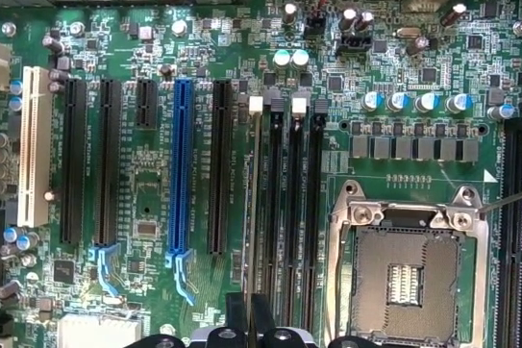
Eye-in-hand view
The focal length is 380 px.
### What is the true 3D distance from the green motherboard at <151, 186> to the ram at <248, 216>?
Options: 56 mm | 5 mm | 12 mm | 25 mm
56 mm

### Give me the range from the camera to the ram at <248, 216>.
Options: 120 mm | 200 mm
200 mm

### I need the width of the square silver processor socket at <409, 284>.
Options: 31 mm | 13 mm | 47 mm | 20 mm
47 mm

